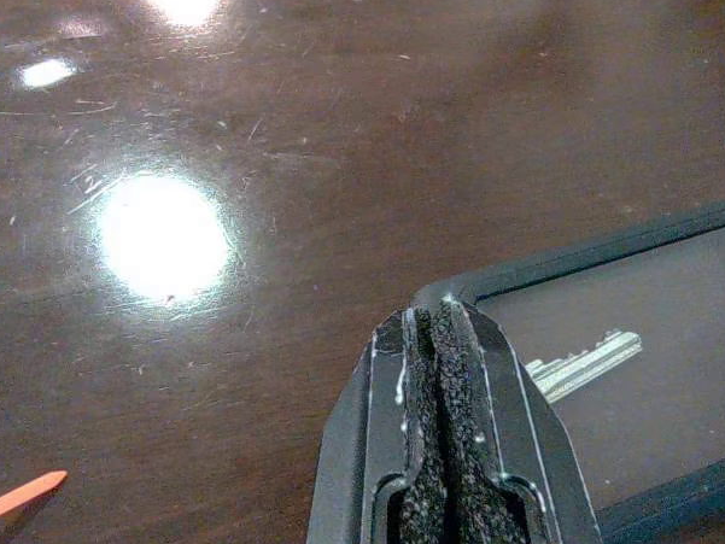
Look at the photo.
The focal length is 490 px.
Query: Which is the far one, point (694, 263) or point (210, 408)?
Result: point (694, 263)
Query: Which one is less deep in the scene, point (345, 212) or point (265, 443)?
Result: point (265, 443)
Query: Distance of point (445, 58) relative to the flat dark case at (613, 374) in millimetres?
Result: 103
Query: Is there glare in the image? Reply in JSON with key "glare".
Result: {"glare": true}
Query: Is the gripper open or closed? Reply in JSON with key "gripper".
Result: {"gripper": "closed"}
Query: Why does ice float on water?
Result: Ice floats because it is less dense than liquid water.
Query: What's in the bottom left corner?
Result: An orange pointed stick-like object
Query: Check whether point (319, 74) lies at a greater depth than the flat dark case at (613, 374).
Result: Yes
